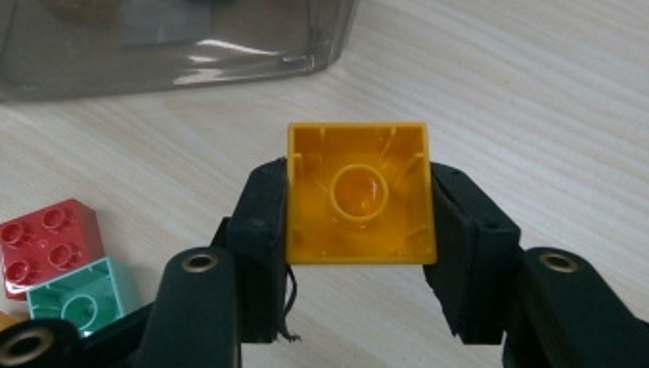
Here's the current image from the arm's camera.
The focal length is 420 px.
Straight-line distance, the red block at [48, 248] to the point at [16, 184]?
0.052 metres
Tell me the distance from the viewpoint to the point at [425, 91].
0.221 metres
Looking at this photo, what's the depth of the green block at [85, 301]?
0.162 metres
please estimate depth for the red block at [48, 248]
0.167 metres
What depth would a depth sensor at the camera report for the point at [387, 161]?
0.099 metres
Check if the point at [16, 184] is closer to camera than the point at [556, 92].
yes
As seen in the photo, which lies farther from the camera: the point at [337, 4] or the point at [142, 194]?
the point at [142, 194]
